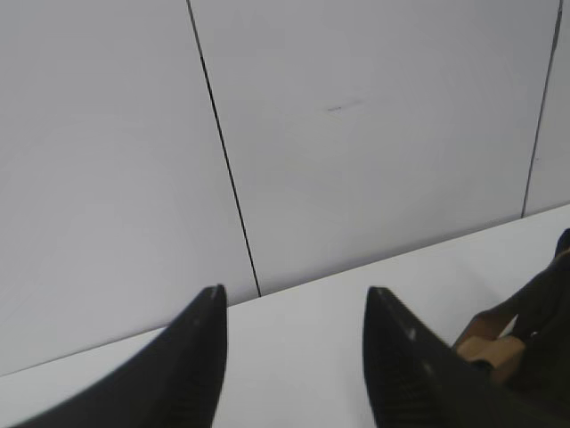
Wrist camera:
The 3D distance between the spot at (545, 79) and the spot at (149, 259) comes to 56.3 centimeters.
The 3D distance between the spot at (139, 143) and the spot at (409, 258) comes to 39.4 centimeters.
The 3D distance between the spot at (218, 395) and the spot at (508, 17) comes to 56.7 centimeters.
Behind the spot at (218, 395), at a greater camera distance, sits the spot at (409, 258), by 51.3 centimeters.
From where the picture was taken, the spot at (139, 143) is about 45.6 centimeters away.
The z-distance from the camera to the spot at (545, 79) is 58.8 centimeters.
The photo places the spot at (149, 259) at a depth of 52.7 centimeters.
